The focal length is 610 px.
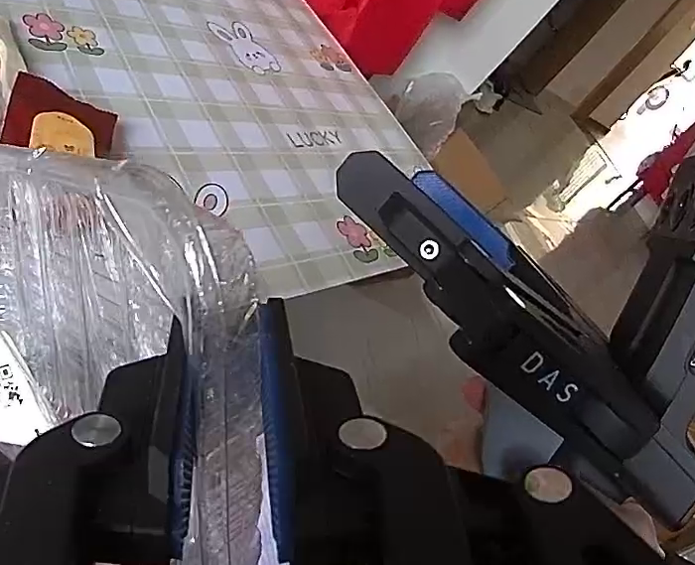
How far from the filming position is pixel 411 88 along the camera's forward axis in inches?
47.16

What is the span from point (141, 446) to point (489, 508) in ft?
0.160

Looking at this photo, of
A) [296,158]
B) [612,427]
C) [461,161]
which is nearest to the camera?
[612,427]

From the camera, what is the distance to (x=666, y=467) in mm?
171

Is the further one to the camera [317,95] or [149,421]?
[317,95]

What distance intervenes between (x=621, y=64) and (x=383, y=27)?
3.947m

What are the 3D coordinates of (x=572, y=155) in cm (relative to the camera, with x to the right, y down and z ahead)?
(162.9, -82.4, 409.9)

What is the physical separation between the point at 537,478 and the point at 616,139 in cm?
495.5

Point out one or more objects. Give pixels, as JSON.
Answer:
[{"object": "clear plastic container", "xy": [92, 292]}]

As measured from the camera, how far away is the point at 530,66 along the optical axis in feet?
12.901

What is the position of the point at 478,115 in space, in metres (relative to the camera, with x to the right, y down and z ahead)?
(0.728, -0.869, 3.184)

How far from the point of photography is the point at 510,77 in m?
3.655

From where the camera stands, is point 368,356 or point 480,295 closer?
point 480,295

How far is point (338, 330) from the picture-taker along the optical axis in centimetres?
129.0

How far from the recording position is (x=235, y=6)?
736 millimetres

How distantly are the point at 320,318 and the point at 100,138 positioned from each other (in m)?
0.882

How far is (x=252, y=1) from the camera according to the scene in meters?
0.780

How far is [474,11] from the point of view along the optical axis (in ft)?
3.994
